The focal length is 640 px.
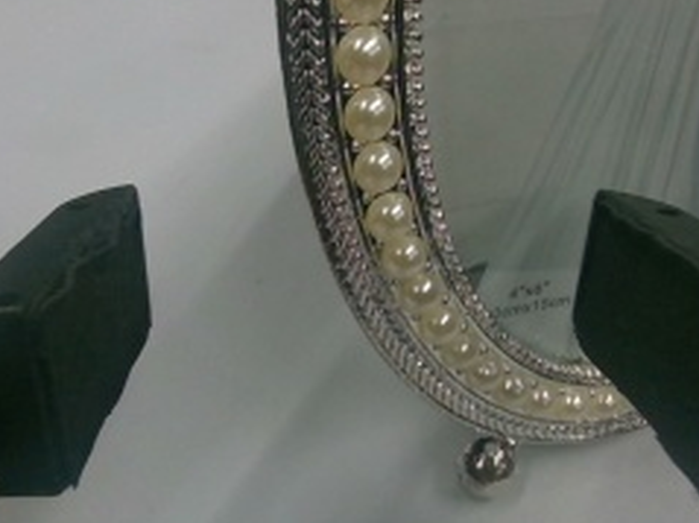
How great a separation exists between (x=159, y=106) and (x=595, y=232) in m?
0.156

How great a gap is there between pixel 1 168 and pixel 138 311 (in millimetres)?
114

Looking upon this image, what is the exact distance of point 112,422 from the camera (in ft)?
0.448

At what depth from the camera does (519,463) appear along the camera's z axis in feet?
0.460

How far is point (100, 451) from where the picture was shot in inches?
5.21

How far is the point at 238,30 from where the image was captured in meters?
0.243

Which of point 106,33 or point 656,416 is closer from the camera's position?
point 656,416

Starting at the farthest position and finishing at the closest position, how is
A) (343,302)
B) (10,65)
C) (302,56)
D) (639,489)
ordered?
(10,65)
(343,302)
(639,489)
(302,56)

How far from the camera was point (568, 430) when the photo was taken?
0.121 m

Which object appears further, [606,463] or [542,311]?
[606,463]

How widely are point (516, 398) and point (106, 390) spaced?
0.226 feet

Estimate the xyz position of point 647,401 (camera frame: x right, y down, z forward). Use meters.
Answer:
(0.041, 0.020, 0.090)

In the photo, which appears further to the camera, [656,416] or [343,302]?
[343,302]

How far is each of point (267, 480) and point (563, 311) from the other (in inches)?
2.70

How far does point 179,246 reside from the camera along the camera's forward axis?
17.0 centimetres

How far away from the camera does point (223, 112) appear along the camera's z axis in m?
0.209

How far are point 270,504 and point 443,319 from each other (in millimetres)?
59

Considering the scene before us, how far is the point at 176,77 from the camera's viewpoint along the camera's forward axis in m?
0.219

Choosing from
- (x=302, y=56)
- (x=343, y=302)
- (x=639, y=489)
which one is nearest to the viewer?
(x=302, y=56)

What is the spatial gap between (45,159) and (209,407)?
3.88 inches

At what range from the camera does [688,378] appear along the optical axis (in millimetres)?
83

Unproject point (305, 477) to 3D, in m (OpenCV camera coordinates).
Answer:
(-0.009, 0.045, 0.133)

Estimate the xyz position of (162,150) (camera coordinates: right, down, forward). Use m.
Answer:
(-0.058, -0.034, 0.194)
